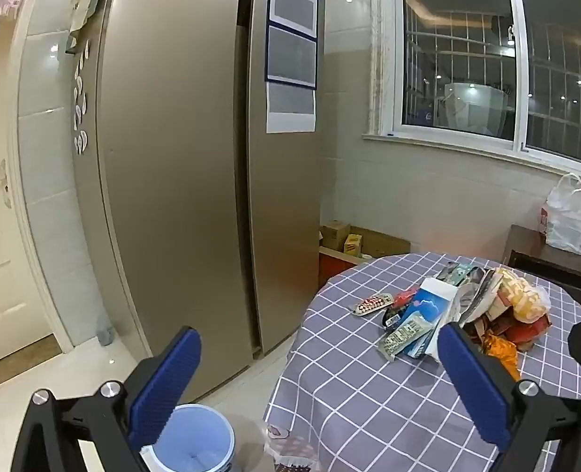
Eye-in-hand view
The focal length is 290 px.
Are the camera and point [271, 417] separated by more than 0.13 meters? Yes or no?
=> Yes.
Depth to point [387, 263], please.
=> 0.557 meters.
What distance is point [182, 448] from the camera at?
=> 0.684 meters.
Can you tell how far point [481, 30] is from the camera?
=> 0.948 meters.
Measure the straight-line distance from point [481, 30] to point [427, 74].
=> 0.422 meters.
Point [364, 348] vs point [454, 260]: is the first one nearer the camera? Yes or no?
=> Yes.
